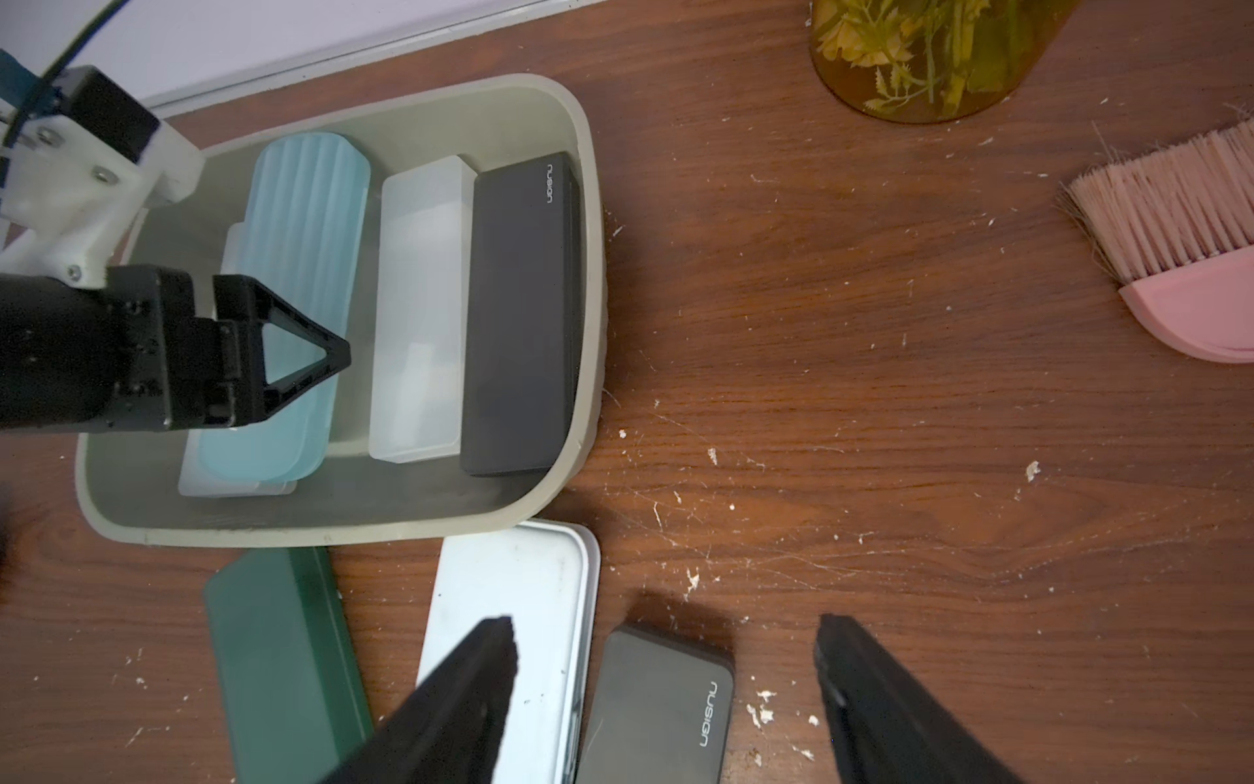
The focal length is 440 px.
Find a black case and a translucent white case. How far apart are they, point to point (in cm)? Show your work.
Black case: at (522, 311), depth: about 27.8 cm
Translucent white case: at (418, 311), depth: about 30.0 cm
Gap across the image: about 7.7 cm
Depth gap = 30.0 - 27.8 = 2.2 cm
Straight-line distance = sqrt(gap across the image^2 + depth gap^2) = sqrt(7.7^2 + 2.2^2) = 8.0 cm
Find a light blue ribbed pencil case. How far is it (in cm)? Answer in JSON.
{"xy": [298, 223], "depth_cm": 29.3}
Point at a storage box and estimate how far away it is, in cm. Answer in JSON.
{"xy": [592, 204], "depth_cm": 24.6}
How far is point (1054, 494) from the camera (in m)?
0.227
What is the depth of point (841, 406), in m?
0.259
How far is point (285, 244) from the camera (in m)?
0.291
